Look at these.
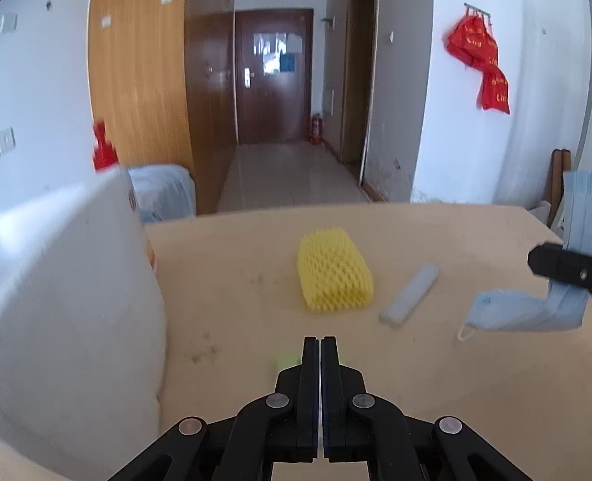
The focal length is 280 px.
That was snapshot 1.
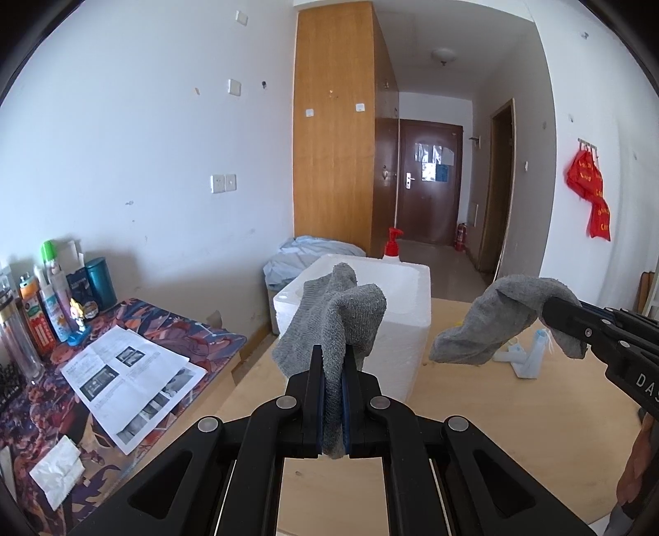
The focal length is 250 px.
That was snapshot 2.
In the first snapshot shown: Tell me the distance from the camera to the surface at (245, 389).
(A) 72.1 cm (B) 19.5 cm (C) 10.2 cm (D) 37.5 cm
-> B
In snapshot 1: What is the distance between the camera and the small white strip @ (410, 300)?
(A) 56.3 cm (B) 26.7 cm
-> B
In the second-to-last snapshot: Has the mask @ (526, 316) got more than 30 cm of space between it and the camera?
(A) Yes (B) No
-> B
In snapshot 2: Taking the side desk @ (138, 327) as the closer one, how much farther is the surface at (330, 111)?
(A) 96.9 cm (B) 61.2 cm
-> A
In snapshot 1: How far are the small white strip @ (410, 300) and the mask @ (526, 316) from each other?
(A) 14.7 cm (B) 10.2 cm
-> A
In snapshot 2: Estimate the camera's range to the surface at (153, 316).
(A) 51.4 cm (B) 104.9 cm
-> A
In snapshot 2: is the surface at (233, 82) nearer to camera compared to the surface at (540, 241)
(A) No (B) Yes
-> B
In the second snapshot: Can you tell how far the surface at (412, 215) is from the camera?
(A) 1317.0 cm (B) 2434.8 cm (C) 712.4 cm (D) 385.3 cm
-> D
